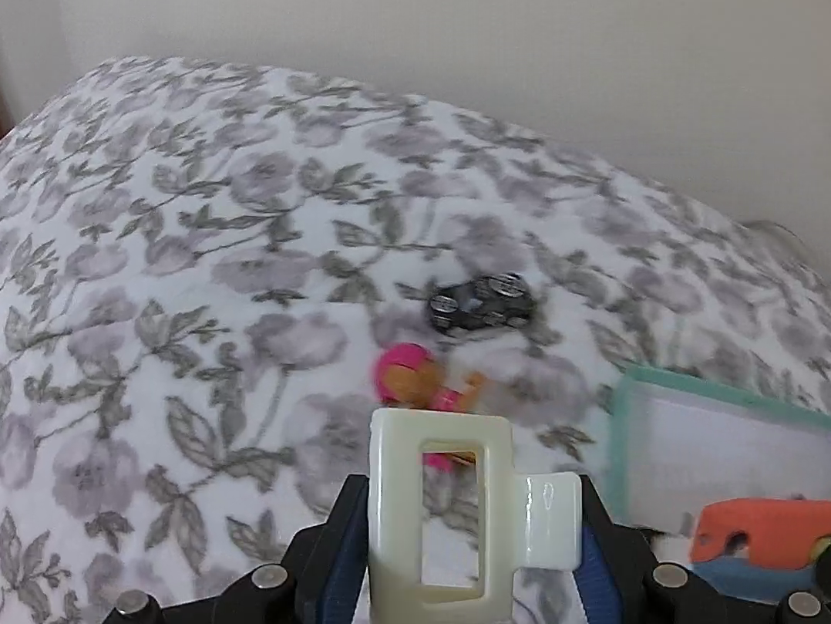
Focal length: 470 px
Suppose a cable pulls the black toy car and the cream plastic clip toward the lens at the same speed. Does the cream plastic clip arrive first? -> yes
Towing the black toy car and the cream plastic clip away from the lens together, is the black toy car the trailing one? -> no
